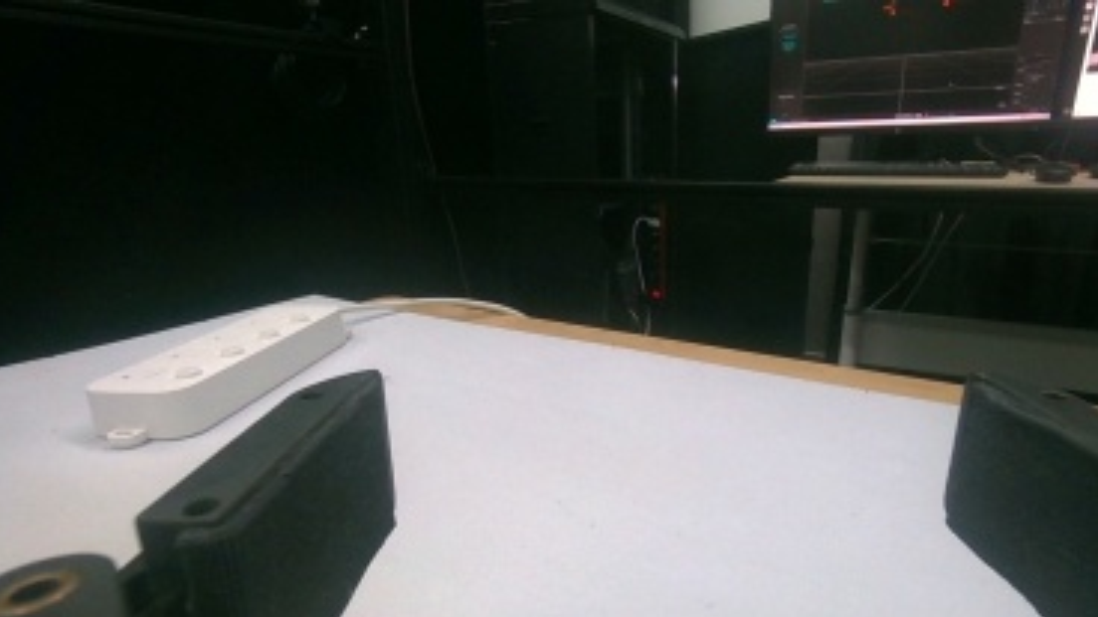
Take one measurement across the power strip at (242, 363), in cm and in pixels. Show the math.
Real span ≈ 20.1 cm
Edges: (96, 429), (343, 318)
Span in the image = √((343 - 96)² + (429 - 318)²) = 271 px
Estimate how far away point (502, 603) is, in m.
0.241
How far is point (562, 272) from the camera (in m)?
1.768
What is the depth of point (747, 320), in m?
2.163
